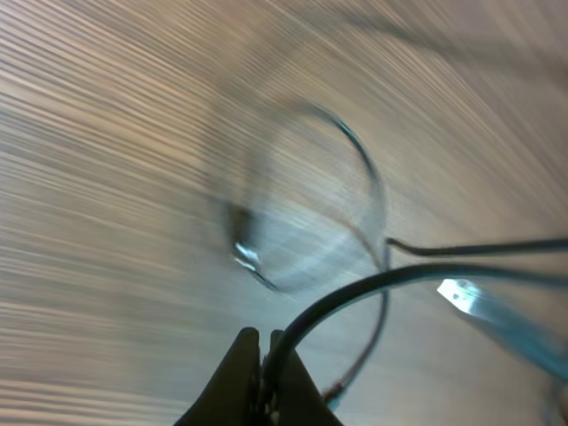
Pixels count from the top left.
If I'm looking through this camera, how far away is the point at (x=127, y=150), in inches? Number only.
7.2

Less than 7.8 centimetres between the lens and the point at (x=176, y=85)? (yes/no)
no

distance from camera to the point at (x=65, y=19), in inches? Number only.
6.3

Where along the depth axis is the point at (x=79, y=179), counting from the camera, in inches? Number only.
6.9

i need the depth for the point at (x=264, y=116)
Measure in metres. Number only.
0.220

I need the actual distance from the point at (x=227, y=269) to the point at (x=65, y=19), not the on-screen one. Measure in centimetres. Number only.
14.8

